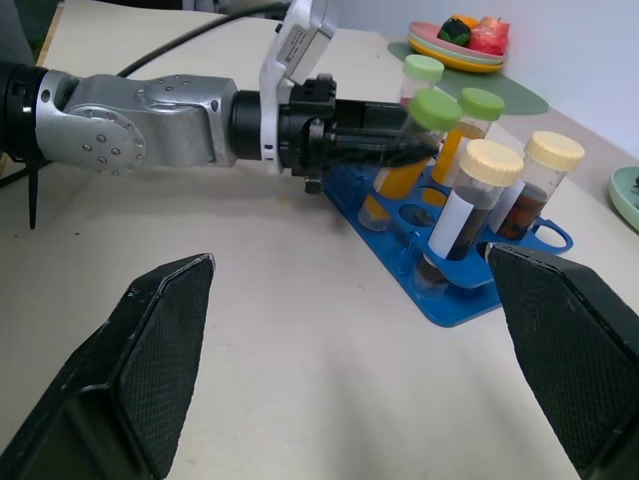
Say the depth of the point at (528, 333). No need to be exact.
The picture puts the point at (528, 333) at a depth of 8 centimeters.
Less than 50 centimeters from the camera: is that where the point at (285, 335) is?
yes
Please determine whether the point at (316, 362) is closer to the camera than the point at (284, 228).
yes
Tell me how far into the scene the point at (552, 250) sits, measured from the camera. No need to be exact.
The depth of the point at (552, 250) is 29 centimeters.
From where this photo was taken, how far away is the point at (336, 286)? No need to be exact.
The range from the camera to the point at (336, 286) is 29 centimeters.
